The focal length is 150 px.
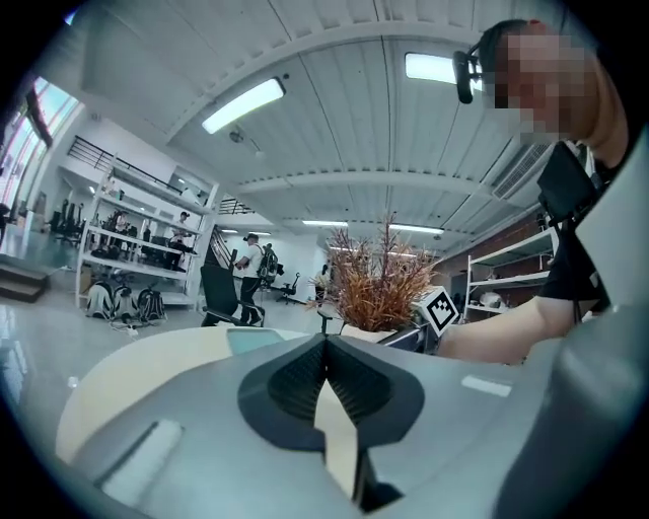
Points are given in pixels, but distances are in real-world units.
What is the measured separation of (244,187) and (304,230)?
7.303ft

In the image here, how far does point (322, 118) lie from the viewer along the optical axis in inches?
57.06

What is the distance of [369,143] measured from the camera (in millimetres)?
1711

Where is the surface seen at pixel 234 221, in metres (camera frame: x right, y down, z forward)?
(-3.224, -1.355, 4.981)

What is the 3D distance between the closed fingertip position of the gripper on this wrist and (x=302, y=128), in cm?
235.6

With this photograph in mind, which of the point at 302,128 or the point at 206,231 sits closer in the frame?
the point at 302,128

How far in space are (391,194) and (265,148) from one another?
7.907 ft

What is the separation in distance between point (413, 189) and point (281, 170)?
245.3 cm

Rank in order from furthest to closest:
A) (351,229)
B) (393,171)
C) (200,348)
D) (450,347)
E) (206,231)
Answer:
1. (351,229)
2. (206,231)
3. (393,171)
4. (200,348)
5. (450,347)

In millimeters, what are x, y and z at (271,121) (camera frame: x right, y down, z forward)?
(-694, -1809, 1541)

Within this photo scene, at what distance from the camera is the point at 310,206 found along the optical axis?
12.936 feet

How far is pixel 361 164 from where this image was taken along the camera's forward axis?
7.026 feet

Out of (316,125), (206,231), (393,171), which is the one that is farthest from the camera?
(206,231)

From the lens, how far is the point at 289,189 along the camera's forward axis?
3250mm

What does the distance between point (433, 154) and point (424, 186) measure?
1.669ft

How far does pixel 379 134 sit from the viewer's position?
1.528 metres

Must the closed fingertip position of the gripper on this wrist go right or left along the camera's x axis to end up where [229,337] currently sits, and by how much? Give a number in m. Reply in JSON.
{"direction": "left", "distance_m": 0.409}

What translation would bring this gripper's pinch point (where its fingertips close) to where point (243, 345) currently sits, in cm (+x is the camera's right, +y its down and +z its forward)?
(-32.9, 29.2, 41.4)

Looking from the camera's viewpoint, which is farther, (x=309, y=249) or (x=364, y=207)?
(x=309, y=249)

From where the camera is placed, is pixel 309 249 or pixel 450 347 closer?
pixel 450 347

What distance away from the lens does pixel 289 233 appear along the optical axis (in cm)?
501.1

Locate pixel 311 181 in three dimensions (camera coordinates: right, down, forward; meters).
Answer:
(-0.223, -1.375, 2.551)

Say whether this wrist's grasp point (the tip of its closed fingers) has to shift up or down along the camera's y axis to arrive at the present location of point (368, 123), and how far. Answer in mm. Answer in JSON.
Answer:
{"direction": "up", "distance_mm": 1652}

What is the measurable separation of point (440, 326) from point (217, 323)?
62.90 inches

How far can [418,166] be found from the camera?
185.7 cm

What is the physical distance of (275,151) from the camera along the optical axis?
2119 mm

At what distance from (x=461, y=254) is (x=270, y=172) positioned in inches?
215.10
